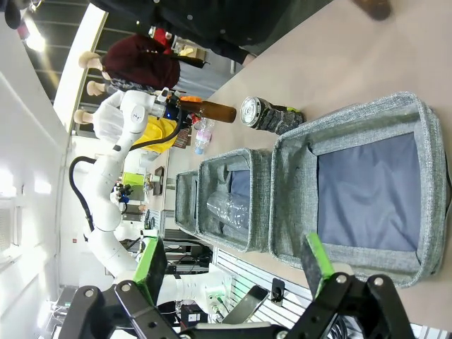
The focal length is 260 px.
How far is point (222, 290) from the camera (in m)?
0.97
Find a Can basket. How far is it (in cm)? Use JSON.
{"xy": [432, 191], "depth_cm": 19.9}
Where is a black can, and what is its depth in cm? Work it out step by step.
Position in the image: (265, 114)
Edge pixels: (267, 131), (275, 105)
Span in the image = sqrt((275 - 267)^2 + (131 - 105)^2) = 27 px
Actual span: about 5.2 cm
Depth = focal length * actual span / span in the image = 260 * 5.2 / 27 = 50.1 cm
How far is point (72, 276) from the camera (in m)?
4.79
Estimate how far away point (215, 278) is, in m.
1.00
